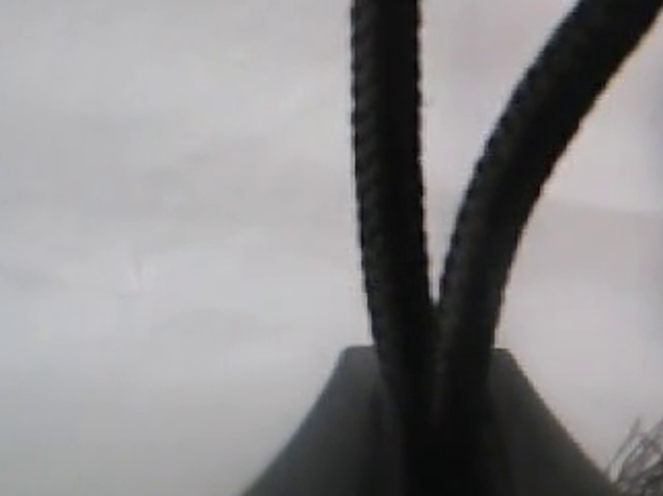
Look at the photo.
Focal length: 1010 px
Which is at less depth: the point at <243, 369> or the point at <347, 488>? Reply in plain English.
the point at <347, 488>
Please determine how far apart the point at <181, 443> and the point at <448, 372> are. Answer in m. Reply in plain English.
Straight line: 0.367 metres.
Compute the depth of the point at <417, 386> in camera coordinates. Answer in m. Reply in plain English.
0.104 metres, roughly.
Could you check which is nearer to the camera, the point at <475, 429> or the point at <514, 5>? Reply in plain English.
That would be the point at <475, 429>.
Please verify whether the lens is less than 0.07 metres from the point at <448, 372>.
Nope.
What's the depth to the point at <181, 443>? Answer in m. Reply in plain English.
Somewhere near 0.457 metres.
